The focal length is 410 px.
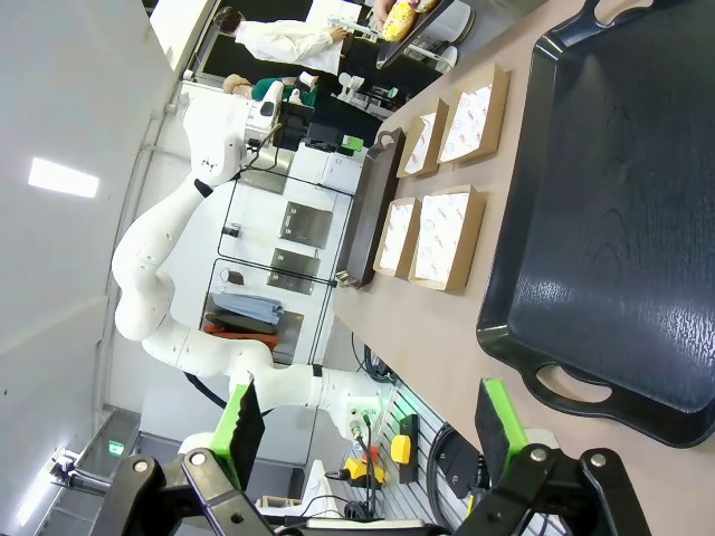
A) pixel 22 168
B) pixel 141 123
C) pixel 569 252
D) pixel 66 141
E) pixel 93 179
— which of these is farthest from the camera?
pixel 141 123

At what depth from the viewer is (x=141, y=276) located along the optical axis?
0.73 metres

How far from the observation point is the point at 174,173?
3761mm

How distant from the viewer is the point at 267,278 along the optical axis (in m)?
4.10

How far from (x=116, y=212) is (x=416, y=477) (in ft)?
11.78

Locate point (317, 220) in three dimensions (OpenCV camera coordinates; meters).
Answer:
(-0.474, -0.593, 4.227)

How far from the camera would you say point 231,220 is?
155.75 inches

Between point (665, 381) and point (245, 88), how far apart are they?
3018 millimetres

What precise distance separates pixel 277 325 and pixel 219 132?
3.54 metres

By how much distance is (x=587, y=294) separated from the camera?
1.014 ft

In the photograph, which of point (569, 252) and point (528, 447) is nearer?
point (528, 447)

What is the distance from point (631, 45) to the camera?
285mm

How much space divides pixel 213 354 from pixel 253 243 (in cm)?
326.4

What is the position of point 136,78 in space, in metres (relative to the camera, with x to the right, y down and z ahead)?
(-1.899, -1.666, 2.757)

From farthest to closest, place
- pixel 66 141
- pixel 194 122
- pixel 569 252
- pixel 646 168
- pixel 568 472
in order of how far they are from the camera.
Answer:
pixel 66 141
pixel 194 122
pixel 569 252
pixel 646 168
pixel 568 472

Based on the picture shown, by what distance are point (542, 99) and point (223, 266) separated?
391.0 centimetres

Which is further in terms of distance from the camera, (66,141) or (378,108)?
(378,108)

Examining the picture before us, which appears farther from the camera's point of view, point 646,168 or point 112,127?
point 112,127

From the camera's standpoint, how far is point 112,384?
3728 millimetres

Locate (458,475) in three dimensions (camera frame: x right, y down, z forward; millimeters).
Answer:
(161, 334, 616)

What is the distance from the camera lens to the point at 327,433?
3.78 metres

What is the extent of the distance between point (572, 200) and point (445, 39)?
10.622ft

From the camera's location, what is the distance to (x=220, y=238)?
3.94 meters
